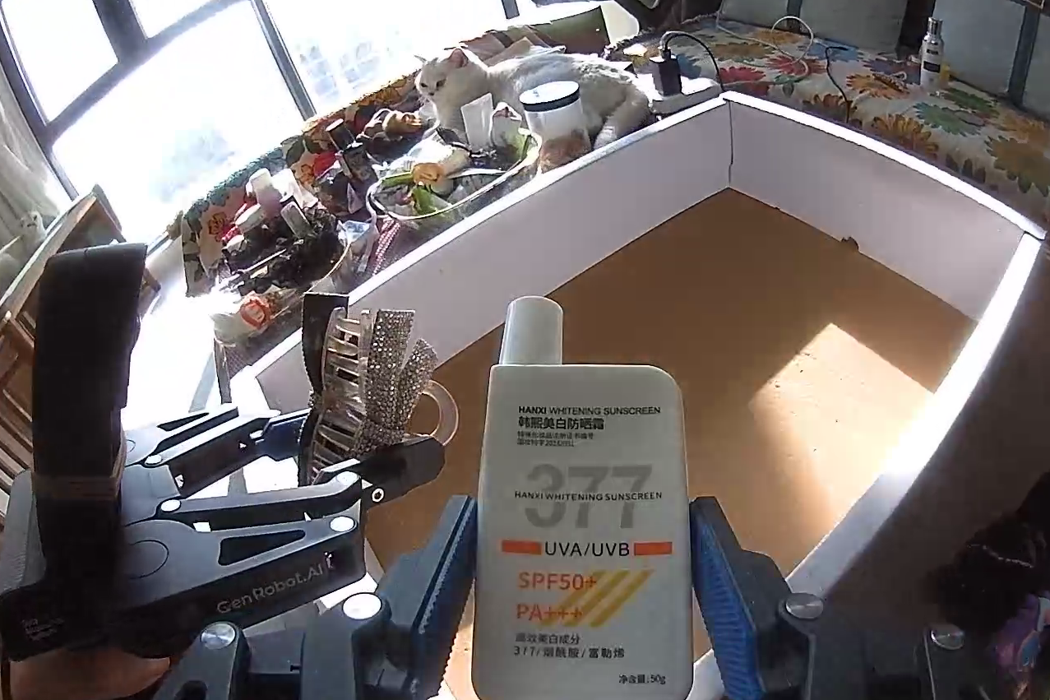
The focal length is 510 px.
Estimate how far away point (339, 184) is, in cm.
74.9
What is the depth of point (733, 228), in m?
0.422
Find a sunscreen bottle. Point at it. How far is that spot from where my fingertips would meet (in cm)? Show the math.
Where the fingertips would meet: at (581, 518), depth ≈ 12.9 cm
Sunscreen bottle: at (583, 539), depth ≈ 11.2 cm
Ahead = object depth − fingertip depth = 11.2 − 12.9 = -1.7 cm
Right of the fingertips ≈ 0.0 cm
Down from the fingertips ≈ 0.0 cm
Straight-line distance = √(ahead² + right² + down²) = √((-1.7)² + 0.0² + 0.0²) = 1.7 cm
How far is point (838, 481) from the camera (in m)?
0.263
